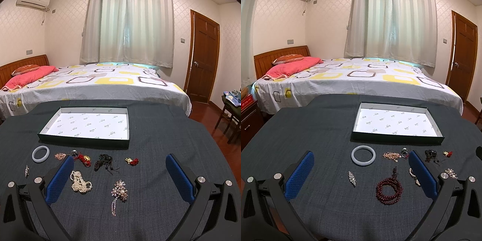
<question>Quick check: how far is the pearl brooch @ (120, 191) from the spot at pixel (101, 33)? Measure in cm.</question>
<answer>209.9</answer>
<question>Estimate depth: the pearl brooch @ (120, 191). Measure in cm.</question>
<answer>20.9</answer>
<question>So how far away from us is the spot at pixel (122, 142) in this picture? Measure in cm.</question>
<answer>32.6</answer>
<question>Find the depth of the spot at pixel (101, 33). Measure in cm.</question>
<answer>150.1</answer>
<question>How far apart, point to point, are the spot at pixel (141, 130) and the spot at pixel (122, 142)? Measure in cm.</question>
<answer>12.1</answer>
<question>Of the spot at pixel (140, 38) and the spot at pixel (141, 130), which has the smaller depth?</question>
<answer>spot at pixel (141, 130)</answer>
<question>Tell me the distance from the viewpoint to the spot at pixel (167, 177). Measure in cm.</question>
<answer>25.1</answer>
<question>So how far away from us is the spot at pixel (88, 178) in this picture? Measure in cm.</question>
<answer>24.8</answer>
